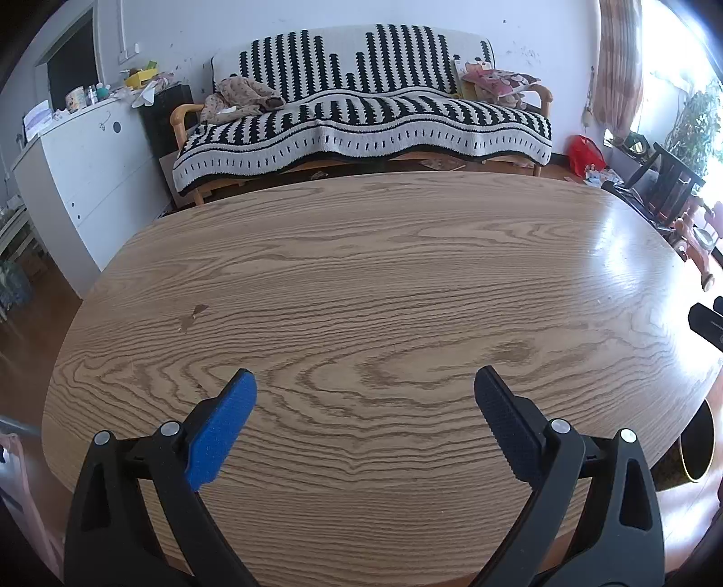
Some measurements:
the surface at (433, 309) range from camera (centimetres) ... 25
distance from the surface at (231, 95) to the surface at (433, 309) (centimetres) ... 143
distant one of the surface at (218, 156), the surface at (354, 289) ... surface at (218, 156)
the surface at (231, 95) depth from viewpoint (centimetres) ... 100
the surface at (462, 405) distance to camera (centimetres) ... 19
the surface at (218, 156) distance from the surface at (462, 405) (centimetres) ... 109
